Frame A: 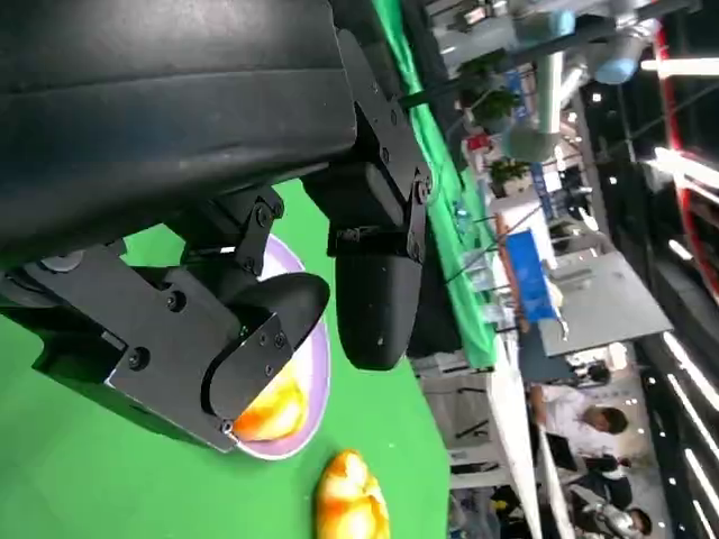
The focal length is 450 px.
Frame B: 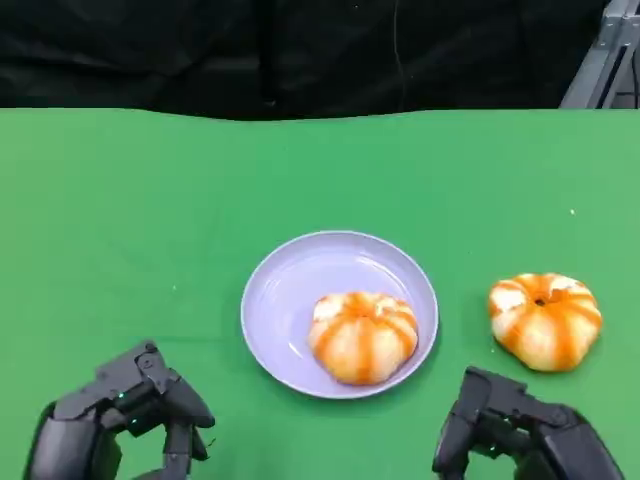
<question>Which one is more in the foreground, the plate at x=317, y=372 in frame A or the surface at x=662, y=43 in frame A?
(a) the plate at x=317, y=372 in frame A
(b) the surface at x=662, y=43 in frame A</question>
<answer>a</answer>
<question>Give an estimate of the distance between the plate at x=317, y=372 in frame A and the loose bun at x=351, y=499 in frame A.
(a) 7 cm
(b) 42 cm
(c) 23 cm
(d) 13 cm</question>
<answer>d</answer>
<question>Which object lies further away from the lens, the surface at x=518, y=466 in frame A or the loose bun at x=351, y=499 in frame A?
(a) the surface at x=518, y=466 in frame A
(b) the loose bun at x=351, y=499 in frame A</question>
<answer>a</answer>
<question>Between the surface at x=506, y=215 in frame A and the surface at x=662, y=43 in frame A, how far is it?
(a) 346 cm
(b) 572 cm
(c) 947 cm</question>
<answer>a</answer>
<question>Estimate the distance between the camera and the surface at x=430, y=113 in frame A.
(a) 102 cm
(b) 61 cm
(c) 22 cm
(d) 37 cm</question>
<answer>a</answer>
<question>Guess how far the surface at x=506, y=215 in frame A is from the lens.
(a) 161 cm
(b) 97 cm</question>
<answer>a</answer>
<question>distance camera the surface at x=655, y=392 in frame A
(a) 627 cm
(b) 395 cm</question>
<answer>b</answer>
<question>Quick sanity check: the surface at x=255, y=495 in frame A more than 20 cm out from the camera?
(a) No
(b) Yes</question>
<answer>b</answer>
